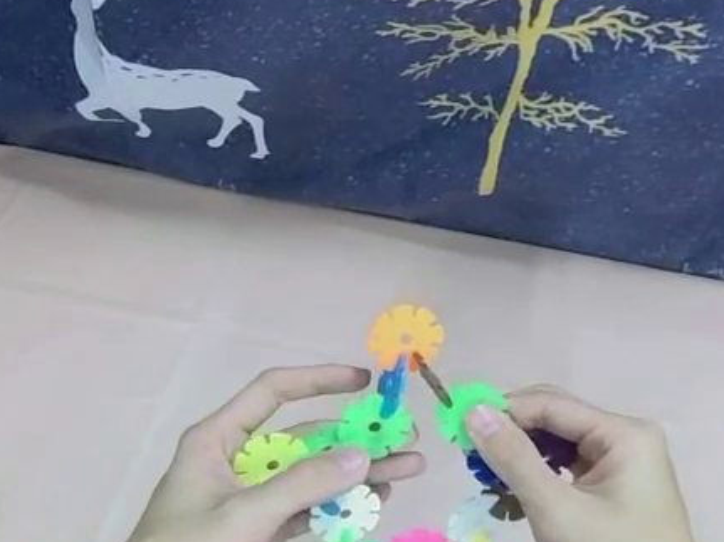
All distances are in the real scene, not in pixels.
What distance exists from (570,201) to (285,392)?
14.88 inches

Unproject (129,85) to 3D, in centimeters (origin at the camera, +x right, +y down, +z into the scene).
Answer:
(-17.5, -15.5, 58.0)

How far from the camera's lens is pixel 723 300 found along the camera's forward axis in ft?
2.259

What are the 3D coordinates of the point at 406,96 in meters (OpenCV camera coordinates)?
(0.035, -0.152, 0.607)

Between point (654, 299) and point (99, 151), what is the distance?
0.523 m

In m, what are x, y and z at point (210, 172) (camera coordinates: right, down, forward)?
(-0.139, -0.101, 0.715)

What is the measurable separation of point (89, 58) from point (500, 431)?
1.419 feet

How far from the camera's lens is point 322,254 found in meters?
0.700

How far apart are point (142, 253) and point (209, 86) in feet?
0.587

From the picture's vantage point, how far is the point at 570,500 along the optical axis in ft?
1.030

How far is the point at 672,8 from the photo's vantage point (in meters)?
0.501

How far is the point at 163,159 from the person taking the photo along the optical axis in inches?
28.24

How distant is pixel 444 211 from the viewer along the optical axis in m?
0.674

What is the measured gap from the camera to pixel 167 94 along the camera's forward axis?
590 millimetres

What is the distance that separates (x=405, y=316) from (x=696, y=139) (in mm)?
340

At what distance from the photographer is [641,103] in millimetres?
536

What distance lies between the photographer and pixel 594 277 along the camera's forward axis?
2.314 feet
